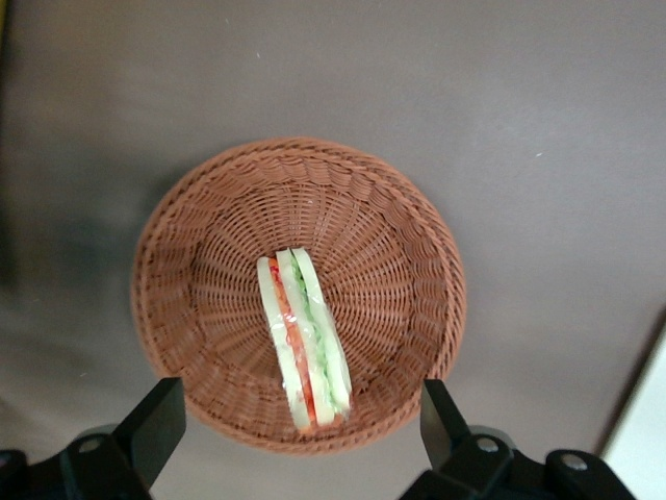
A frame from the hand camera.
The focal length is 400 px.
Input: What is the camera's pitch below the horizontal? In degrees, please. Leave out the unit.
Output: 77
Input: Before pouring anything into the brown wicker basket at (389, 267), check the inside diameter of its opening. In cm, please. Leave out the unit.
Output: 27.2
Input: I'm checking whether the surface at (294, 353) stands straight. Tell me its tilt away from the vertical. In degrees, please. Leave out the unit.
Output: 48
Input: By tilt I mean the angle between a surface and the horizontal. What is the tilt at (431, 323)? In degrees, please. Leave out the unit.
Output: 62
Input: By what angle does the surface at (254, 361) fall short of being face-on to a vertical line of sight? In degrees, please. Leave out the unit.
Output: 6
